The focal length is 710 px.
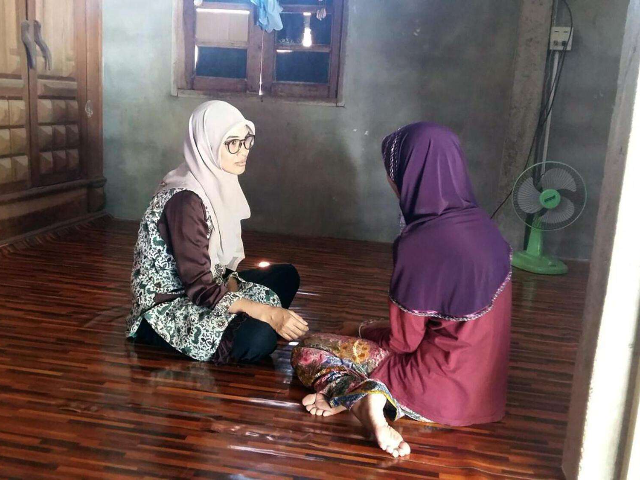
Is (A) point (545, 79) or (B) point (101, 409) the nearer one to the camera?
(B) point (101, 409)

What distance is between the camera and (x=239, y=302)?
8.52 ft

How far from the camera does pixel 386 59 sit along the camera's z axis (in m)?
5.15

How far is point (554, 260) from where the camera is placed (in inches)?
189

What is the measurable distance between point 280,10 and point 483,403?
3.69 metres

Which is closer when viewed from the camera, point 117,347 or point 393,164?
point 393,164

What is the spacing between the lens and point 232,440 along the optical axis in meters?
2.10

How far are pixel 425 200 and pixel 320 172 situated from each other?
331 cm

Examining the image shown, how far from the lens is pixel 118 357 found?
274 centimetres

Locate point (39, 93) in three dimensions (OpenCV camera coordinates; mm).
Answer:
(-1885, -982, 4738)

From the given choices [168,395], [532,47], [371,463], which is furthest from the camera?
[532,47]

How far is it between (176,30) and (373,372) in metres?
3.91

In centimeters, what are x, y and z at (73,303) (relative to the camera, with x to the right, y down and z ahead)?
(-118, 31, 339)

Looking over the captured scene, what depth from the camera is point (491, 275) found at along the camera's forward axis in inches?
82.0

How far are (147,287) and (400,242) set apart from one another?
3.47 feet

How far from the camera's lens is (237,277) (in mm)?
2980

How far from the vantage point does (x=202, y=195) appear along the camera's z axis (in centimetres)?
260

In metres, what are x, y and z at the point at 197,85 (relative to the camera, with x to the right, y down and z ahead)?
(-0.94, -1.19, 5.44)

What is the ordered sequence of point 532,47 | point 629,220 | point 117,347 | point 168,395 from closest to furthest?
1. point 629,220
2. point 168,395
3. point 117,347
4. point 532,47

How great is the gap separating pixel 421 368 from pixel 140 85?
13.3 ft

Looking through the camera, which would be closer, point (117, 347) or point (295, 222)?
point (117, 347)

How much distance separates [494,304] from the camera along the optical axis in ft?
6.98

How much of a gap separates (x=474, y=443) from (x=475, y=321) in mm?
385
